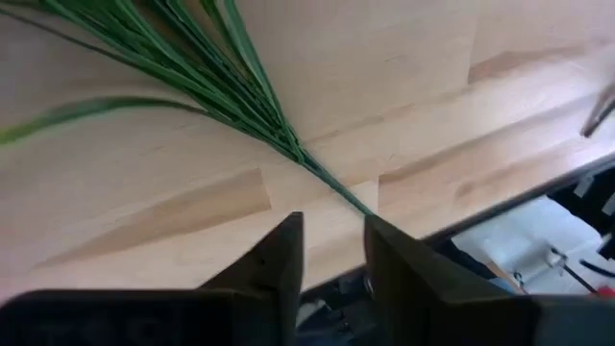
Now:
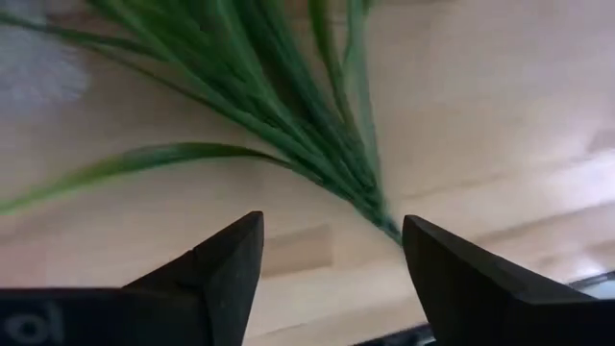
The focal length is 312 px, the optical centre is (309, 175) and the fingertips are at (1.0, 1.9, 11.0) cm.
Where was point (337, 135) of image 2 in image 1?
[230, 74]
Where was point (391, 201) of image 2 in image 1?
[304, 140]
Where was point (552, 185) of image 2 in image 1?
[450, 115]
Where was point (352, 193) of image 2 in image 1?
[264, 132]
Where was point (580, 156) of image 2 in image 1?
[465, 87]
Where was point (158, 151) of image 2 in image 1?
[79, 105]
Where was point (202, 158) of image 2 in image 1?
[117, 108]
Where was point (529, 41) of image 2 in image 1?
out of view
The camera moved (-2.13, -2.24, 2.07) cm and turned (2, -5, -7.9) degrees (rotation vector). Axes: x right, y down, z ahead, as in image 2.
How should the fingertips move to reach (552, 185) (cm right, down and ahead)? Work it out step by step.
Match in image 1: (450, 115)
Lens distortion: small
With the camera's turn undone = (450, 115) rotated by (-2, 5, 7.9) degrees = (490, 146)
Parallax in x = 490 - 552 = -62 px
Pixels from centre = 490 - 309 = 181 px
Depth = (focal length * move right - pixels from centre * move ahead) / parallax = (312 * (-2.13) - 181 * 2.07) / (-62) = (-664.56 - 374.67) / (-62) = -1039.23 / (-62) = 16.8 cm
Right of the camera ~ 13.3 cm
Down from the camera ~ 0.6 cm
From the fingertips = (right, down, depth) - fingertips = (13.3, 0.6, 16.8) - (1.0, 1.9, 11.0) = (12.3, -1.3, 5.8) cm
Between the fingers? no
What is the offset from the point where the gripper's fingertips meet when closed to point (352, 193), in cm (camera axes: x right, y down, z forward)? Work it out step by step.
Match in image 1: (264, 132)
Lens distortion: small
With the camera's turn undone = (264, 132) rotated by (-2, 5, 7.9) degrees = (297, 139)
Parallax in x = 297 - 352 = -55 px
Pixels from centre = 297 - 309 = -12 px
Depth = (focal length * move right - pixels from centre * move ahead) / parallax = (312 * (-2.13) - (-12) * 2.07) / (-55) = (-664.56 - (-24.84)) / (-55) = -639.72 / (-55) = 11.6 cm
Right of the camera = (x - centre x) * depth / focal length = (352 - 309) * 11.6 / 312 = 1.6 cm
Down from the camera = (y - centre y) * depth / focal length = (193 - 175) * 11.6 / 312 = 0.7 cm
From the fingertips = (right, down, depth) - fingertips = (1.6, 0.7, 11.6) - (1.0, 1.9, 11.0) = (0.6, -1.2, 0.6) cm
Between the fingers? maybe
